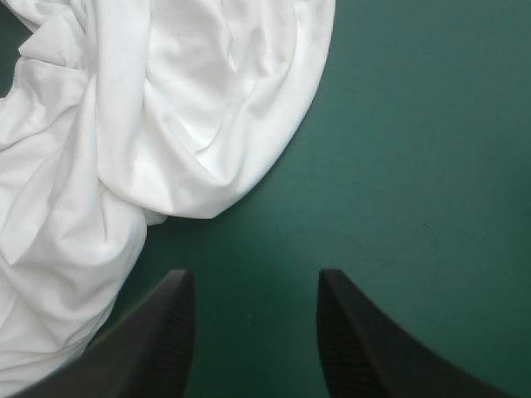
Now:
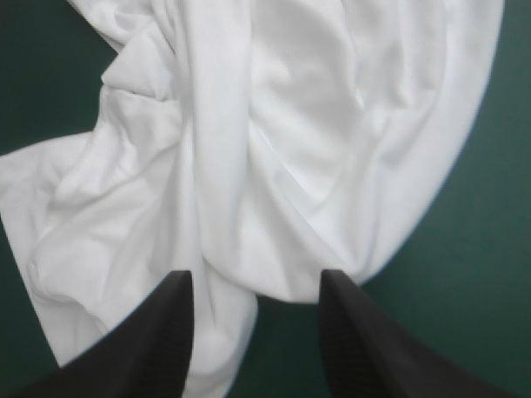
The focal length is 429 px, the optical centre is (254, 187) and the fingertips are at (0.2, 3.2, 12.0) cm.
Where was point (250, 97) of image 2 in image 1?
[147, 63]
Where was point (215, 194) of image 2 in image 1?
[113, 126]
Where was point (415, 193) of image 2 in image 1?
[275, 136]
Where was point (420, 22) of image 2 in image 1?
[276, 15]
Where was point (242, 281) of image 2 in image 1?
[132, 196]
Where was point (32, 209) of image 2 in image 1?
out of view
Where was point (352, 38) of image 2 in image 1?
[227, 22]
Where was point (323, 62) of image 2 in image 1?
[205, 37]
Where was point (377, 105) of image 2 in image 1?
[247, 74]
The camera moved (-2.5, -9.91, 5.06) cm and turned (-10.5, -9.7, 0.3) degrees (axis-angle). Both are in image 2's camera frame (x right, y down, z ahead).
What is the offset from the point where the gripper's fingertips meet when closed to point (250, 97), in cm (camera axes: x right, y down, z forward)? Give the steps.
Match in image 1: (147, 63)
Lens distortion: small
Corrected for the turn = (147, 63) rotated by (10.5, 9.7, -0.3) degrees = (216, -23)
Disparity in y = -23 − 97 = -120 px
Pixels from centre = -23 − 187 = -210 px
Depth = (focal length × move down − pixels from centre × move ahead) / disparity = (429 × (-9.91) − (-210) × 5.06) / (-120) = (-4251.39 − (-1062.6)) / (-120) = -3188.79 / (-120) = 26.6 cm
Right of the camera = (x − centre x) × depth / focal length = (250 − 254) × 26.6 / 429 = -0.2 cm
Down from the camera = (y − centre y) × depth / focal length = (97 − 187) × 26.6 / 429 = -5.6 cm
Offset = (right, down, depth) − fingertips = (-0.2, -5.6, 26.6) − (0.2, 3.2, 12.0) = (-0.4, -8.8, 14.6) cm
Is that point where the fingertips would close? no
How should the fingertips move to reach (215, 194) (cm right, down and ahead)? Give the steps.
Match in image 1: (113, 126)
Lens distortion: small
Corrected for the turn = (113, 126) rotated by (10.5, 9.7, -0.3) degrees = (185, 47)
Disparity in y = 47 − 194 = -147 px
Pixels from centre = 47 − 187 = -140 px
Depth = (focal length × move down − pixels from centre × move ahead) / disparity = (429 × (-9.91) − (-140) × 5.06) / (-147) = (-4251.39 − (-708.4)) / (-147) = -3542.99 / (-147) = 24.1 cm
Right of the camera = (x − centre x) × depth / focal length = (215 − 254) × 24.1 / 429 = -2.2 cm
Down from the camera = (y − centre y) × depth / focal length = (194 − 187) × 24.1 / 429 = 0.4 cm
Offset = (right, down, depth) − fingertips = (-2.2, 0.4, 24.1) − (0.2, 3.2, 12.0) = (-2.4, -2.8, 12.1) cm
Is that point where the fingertips would close? no
